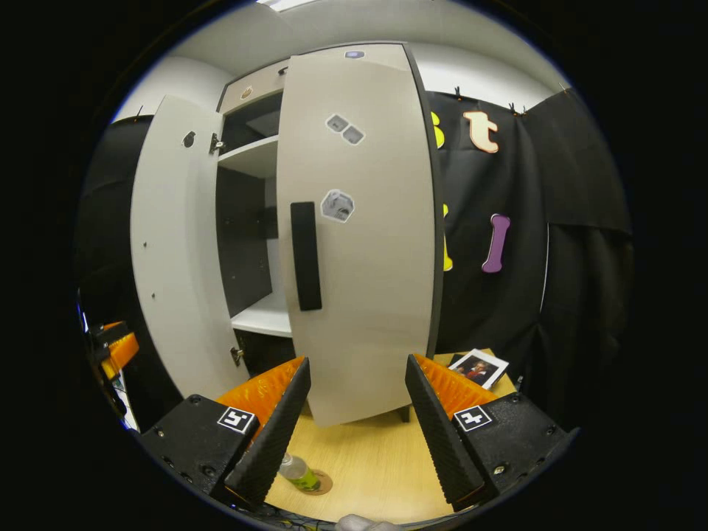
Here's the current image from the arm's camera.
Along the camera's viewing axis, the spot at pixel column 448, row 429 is 0.058 m out.
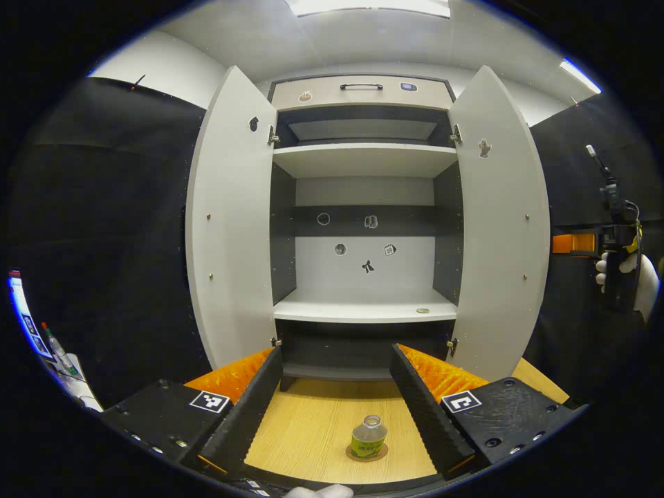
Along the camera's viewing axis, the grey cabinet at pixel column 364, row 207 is 0.768 m out.
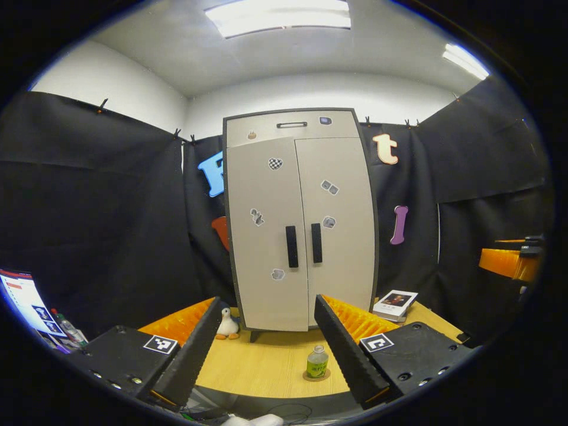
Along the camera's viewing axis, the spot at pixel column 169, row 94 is 1.383 m out.
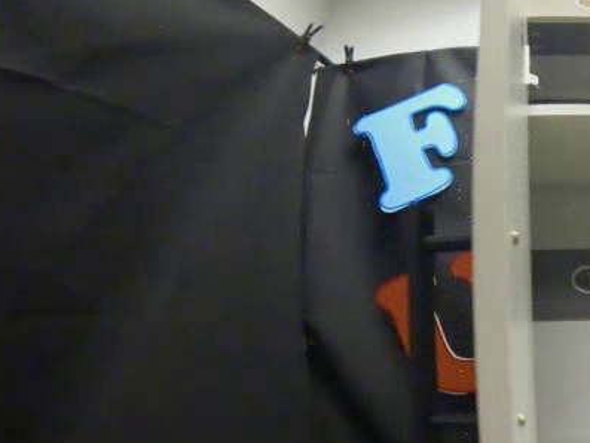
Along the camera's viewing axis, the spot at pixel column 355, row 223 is 1.210 m out.
